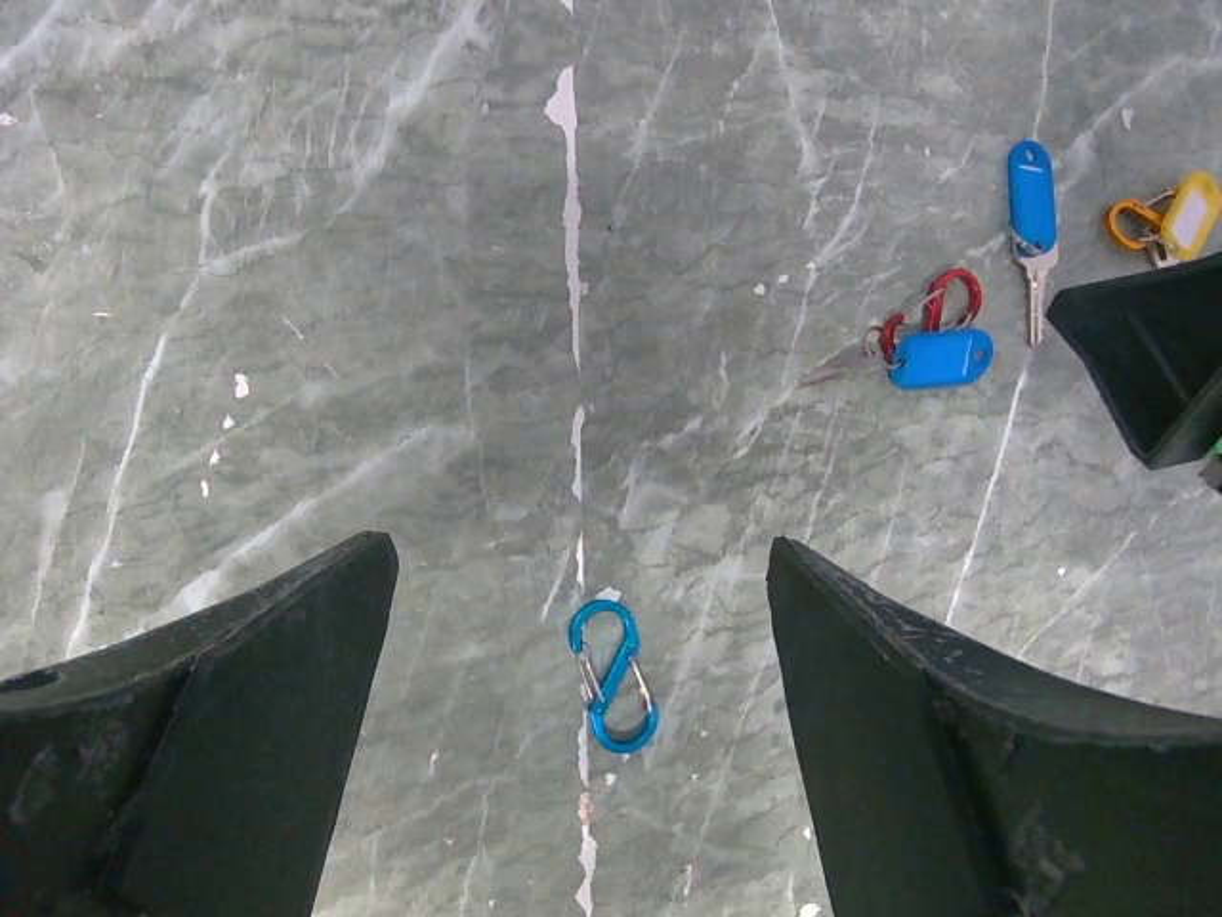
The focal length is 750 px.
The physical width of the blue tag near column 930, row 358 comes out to 2 cm.
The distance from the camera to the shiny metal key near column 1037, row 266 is 31 cm.
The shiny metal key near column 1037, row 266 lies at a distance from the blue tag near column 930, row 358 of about 8 cm.
